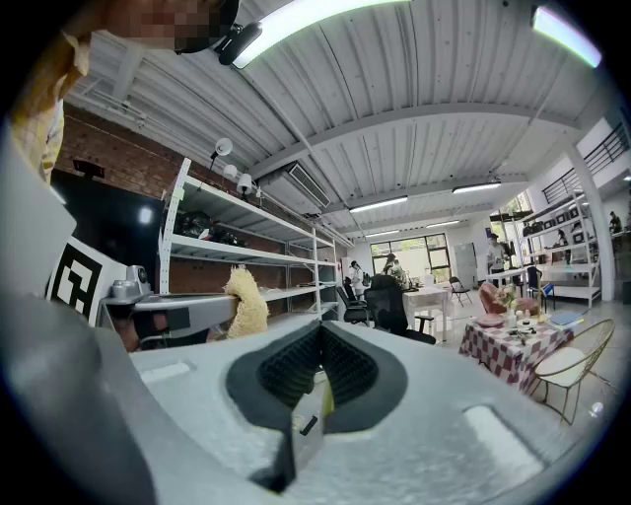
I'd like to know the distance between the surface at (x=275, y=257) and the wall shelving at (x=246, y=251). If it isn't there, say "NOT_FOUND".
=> 0.39 m
